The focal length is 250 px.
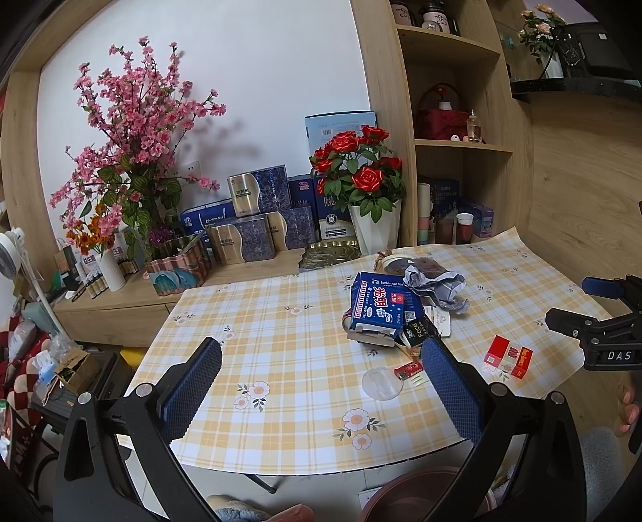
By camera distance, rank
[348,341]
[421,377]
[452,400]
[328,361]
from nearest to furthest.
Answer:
[452,400]
[421,377]
[328,361]
[348,341]

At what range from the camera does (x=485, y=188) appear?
2.641 ft

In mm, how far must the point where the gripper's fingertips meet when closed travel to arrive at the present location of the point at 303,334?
380

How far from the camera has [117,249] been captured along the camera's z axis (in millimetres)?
970

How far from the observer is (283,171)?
804mm

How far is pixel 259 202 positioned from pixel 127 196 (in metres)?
0.535

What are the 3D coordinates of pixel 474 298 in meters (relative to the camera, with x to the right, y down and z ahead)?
(0.368, 0.076, 0.501)

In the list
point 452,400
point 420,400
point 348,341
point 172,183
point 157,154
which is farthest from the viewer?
point 172,183

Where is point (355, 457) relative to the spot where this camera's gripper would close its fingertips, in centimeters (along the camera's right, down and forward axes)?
(4.8, 21.9, 12.4)

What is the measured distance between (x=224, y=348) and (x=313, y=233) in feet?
1.887

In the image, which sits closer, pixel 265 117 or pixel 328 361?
pixel 328 361

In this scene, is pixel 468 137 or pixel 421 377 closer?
pixel 421 377

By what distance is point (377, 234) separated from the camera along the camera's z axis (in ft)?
2.434

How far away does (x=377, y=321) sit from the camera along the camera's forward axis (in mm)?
363

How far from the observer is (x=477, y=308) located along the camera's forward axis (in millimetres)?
471

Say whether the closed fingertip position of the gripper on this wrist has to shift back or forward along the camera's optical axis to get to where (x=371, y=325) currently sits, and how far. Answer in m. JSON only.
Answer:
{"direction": "forward", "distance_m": 0.236}

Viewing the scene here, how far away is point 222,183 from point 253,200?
0.254 m

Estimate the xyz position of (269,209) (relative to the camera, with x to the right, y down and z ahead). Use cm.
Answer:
(-17.9, -21.1, 87.2)

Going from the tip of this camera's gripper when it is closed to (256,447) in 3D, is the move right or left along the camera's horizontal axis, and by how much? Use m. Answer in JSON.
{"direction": "left", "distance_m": 0.091}

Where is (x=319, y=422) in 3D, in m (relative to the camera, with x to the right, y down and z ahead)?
(0.001, 0.229, 0.314)

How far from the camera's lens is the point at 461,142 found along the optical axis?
579 millimetres

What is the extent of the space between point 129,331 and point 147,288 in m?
0.233

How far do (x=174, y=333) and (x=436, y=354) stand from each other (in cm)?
61.7

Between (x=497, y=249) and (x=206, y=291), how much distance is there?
3.185ft

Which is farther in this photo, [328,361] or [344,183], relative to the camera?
[344,183]

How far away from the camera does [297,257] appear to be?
2.925 feet

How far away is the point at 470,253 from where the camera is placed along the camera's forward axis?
0.696m
